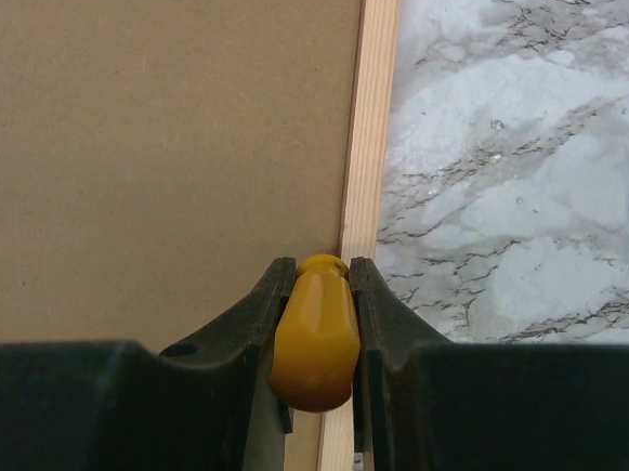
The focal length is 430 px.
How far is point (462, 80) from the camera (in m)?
0.208
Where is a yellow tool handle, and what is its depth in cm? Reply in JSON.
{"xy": [317, 340], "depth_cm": 8.2}
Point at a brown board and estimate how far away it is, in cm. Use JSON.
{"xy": [173, 87], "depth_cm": 19.3}
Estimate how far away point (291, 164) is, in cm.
19.7
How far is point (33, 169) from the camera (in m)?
0.192
